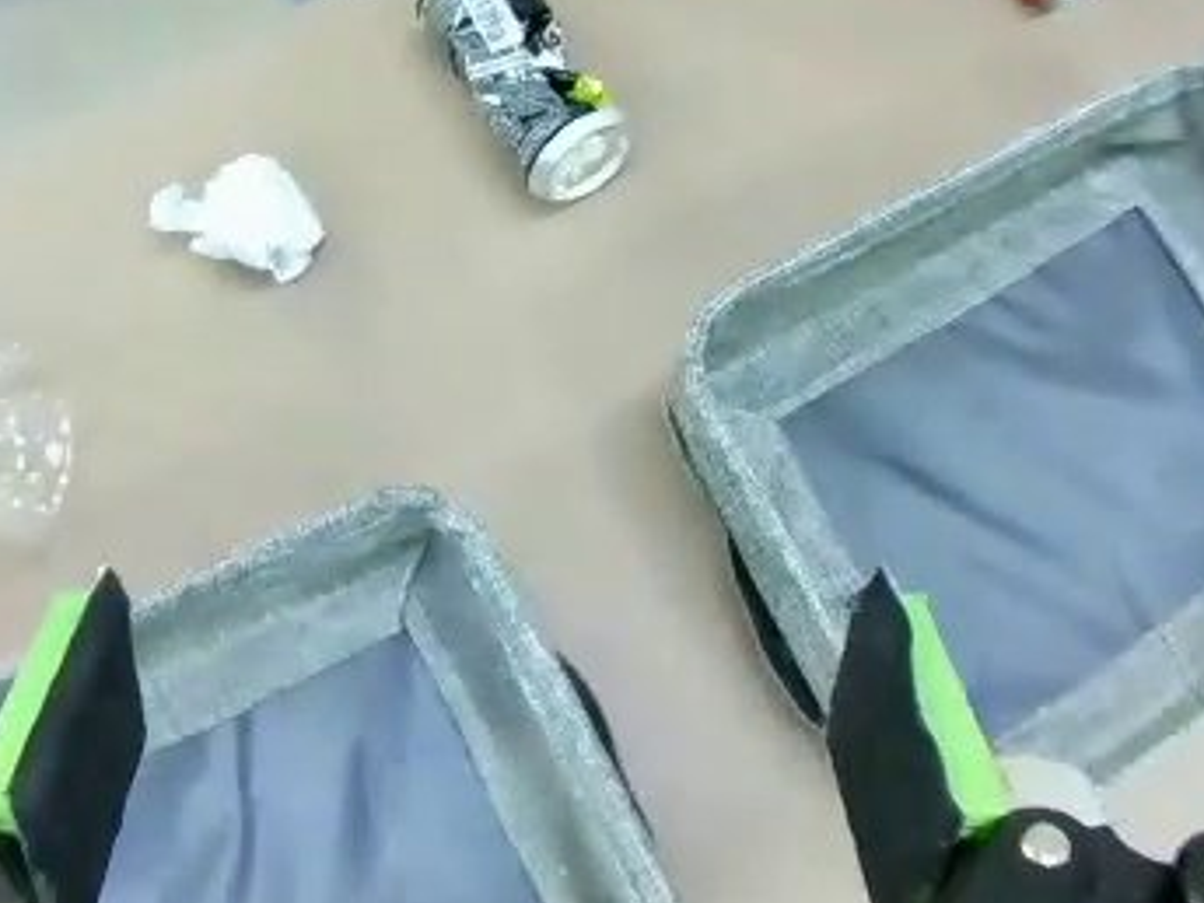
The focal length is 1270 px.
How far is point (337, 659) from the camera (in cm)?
47.2
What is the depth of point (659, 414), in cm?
50.8
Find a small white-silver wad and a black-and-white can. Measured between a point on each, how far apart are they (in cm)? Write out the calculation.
Small white-silver wad: pixel (243, 215), depth ≈ 51.9 cm
Black-and-white can: pixel (523, 82), depth ≈ 53.3 cm
Difference in the image plane ≈ 13.0 cm
Depth difference = 53.3 - 51.9 = 1.4 cm
Total distance = √(difference in the image plane² + depth difference²) = √(13.0² + 1.4²) = 13.1 cm
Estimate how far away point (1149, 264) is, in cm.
50.1
